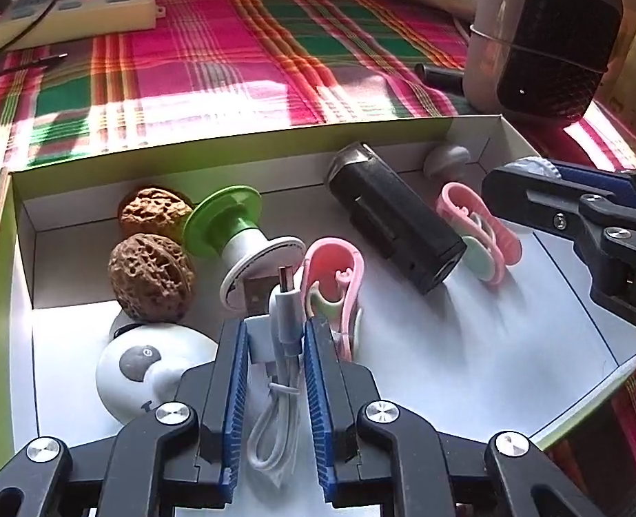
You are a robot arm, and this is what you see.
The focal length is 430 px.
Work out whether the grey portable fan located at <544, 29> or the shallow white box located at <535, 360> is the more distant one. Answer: grey portable fan
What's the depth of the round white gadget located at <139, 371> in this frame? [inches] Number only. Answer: 4
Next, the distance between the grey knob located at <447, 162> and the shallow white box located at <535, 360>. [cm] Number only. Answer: 10
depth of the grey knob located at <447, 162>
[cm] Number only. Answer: 20
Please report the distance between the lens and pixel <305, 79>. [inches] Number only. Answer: 10
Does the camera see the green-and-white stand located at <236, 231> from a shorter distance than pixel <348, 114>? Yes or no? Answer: Yes
